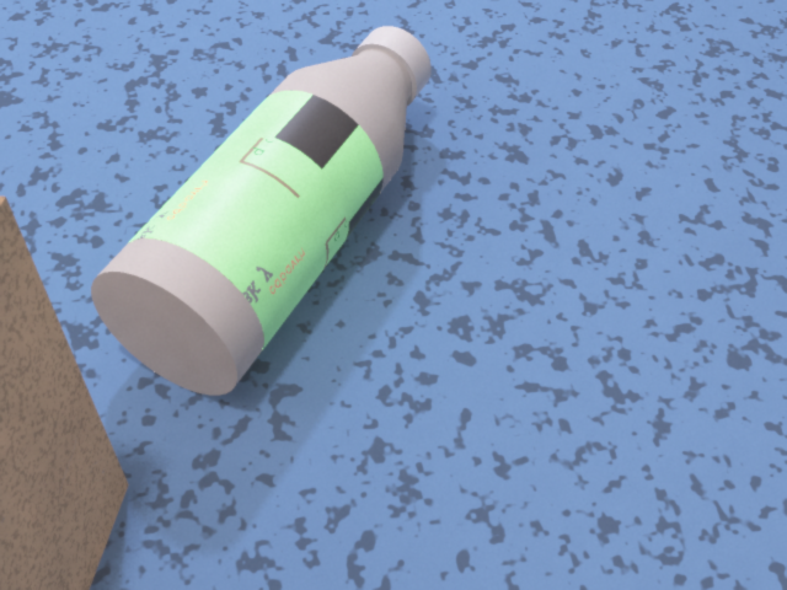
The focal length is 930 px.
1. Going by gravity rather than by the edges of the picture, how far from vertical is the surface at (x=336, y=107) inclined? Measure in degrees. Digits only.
71
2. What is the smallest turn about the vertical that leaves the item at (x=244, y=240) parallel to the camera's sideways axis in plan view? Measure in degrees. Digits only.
63
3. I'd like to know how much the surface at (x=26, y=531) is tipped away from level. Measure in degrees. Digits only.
90
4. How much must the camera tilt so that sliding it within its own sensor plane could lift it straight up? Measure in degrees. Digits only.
51
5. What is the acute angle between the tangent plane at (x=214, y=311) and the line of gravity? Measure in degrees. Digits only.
45
